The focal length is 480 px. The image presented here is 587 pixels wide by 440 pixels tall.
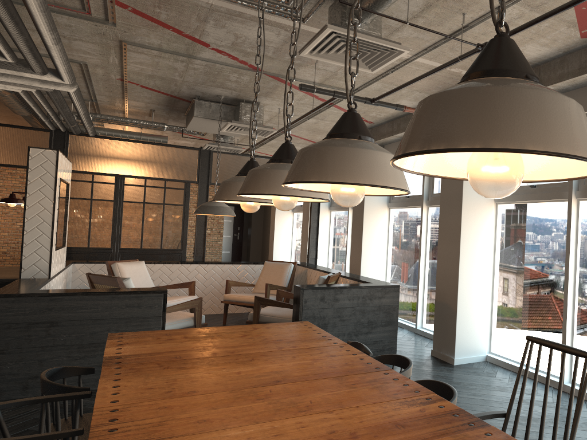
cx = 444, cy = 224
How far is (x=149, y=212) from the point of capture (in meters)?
8.68

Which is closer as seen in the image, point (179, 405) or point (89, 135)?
point (179, 405)

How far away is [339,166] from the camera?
3.98ft

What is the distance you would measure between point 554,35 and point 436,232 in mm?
3459

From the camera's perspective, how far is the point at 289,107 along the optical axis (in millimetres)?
6623

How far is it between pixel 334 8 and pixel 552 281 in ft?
10.5

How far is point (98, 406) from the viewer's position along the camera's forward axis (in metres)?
1.65

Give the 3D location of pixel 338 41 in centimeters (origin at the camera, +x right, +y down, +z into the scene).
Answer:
(-73, -125, 326)

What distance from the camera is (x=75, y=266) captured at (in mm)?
6656

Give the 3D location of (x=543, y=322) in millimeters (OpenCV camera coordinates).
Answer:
(1025, 1012, 4951)

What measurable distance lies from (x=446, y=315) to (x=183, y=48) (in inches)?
151

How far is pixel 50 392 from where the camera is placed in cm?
205

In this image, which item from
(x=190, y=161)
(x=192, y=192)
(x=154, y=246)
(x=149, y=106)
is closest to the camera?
(x=149, y=106)

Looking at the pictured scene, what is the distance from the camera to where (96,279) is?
465 centimetres

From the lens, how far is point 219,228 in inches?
501

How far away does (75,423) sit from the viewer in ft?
6.40

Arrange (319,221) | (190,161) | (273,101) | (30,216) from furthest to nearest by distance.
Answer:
(319,221) → (190,161) → (273,101) → (30,216)

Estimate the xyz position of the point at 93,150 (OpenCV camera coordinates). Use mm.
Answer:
(-5436, -1142, 7368)

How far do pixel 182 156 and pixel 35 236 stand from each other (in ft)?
11.9

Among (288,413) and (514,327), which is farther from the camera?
(514,327)

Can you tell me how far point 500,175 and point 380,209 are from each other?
717cm

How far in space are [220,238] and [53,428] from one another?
1136 centimetres
